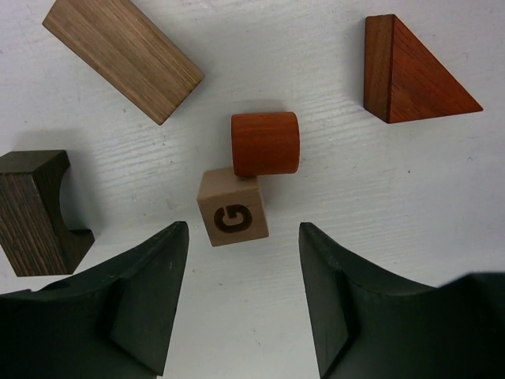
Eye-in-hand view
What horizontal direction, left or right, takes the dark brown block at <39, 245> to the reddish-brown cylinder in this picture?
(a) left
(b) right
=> b
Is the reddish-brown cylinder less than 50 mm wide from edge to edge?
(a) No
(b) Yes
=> b
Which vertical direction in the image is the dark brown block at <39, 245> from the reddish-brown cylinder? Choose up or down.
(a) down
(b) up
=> a
